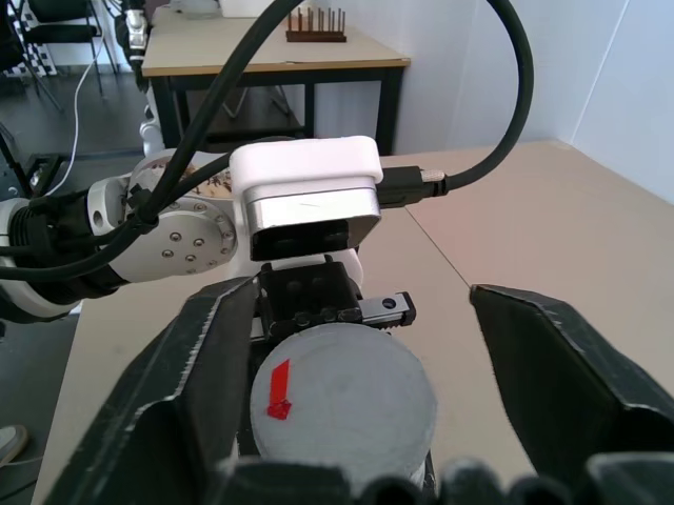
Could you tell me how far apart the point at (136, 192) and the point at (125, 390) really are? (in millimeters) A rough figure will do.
about 171 mm
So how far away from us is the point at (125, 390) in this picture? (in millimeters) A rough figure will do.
about 61 mm
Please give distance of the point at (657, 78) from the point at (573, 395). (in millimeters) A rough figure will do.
about 768 mm
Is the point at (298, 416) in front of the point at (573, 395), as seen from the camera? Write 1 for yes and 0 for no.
0
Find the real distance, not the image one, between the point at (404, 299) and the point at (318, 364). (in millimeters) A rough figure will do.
about 74 mm
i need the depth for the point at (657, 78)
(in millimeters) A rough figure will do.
about 625 mm
